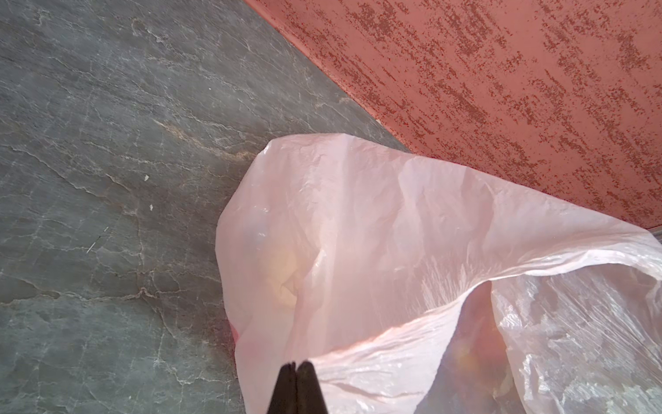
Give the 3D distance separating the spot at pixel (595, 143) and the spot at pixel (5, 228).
Somewhere around 84.8 cm.
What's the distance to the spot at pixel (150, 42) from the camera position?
The depth is 33.1 cm.
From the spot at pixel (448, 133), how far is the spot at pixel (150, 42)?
~55.0 cm
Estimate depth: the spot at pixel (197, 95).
It's about 34.7 cm away.
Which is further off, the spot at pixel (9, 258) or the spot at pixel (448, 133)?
The spot at pixel (448, 133) sits farther back.
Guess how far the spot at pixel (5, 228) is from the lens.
18.6 cm, roughly.
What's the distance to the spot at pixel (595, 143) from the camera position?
I'd say 61.6 cm.
